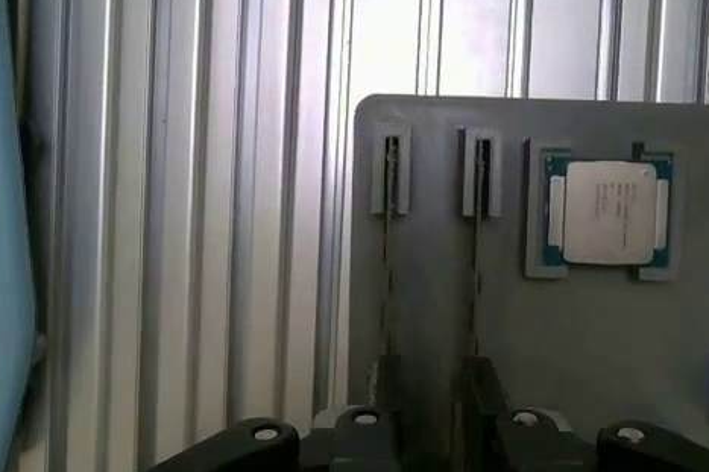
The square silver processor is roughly four centimetres across.
